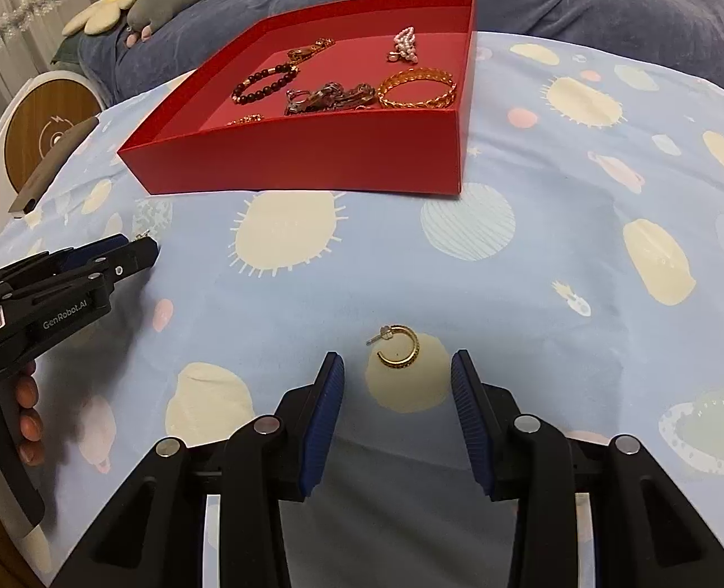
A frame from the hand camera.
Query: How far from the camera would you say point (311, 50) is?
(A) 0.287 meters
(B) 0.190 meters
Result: (A)
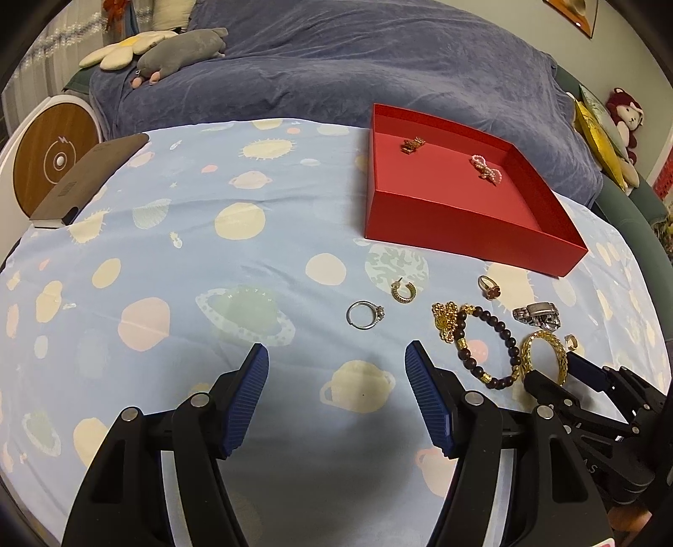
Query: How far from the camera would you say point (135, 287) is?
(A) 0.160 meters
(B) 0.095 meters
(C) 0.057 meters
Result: (A)
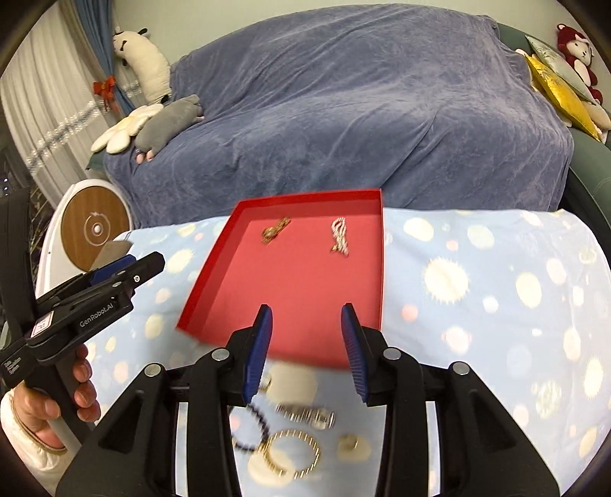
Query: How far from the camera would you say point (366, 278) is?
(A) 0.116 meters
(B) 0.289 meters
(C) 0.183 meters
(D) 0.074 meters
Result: (B)
